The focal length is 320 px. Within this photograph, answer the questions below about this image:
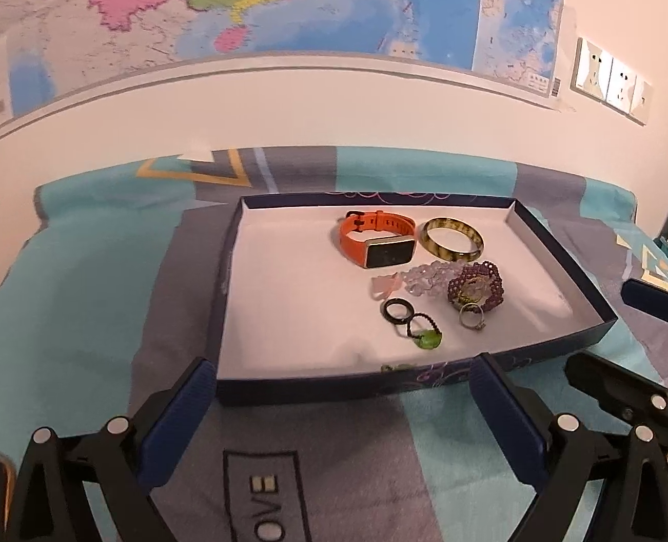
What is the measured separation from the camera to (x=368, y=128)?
341 millimetres

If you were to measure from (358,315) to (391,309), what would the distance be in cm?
2.4

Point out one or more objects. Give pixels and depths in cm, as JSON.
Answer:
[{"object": "orange watch", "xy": [377, 244], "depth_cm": 23.7}, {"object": "tray", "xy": [546, 280], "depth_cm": 25.4}]

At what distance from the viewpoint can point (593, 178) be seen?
1.318ft

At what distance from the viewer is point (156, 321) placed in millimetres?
199

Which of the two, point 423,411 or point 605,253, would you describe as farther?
point 605,253

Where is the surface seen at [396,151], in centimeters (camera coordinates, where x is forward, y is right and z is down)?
(35.2, 7.4, -14.2)

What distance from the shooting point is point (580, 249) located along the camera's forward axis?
0.296m

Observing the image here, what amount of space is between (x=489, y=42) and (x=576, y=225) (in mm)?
266

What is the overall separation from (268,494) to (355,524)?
0.149 ft

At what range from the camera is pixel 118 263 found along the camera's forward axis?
24.5 cm

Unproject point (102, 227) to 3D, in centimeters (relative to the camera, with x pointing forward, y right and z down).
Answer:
(29.2, -27.0, -5.0)

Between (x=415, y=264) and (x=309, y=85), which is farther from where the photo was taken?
(x=309, y=85)

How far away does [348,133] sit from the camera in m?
0.342

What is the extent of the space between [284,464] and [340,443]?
32 mm

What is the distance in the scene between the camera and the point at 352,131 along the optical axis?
0.341 metres

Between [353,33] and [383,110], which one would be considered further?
[383,110]

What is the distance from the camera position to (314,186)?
35.6 cm
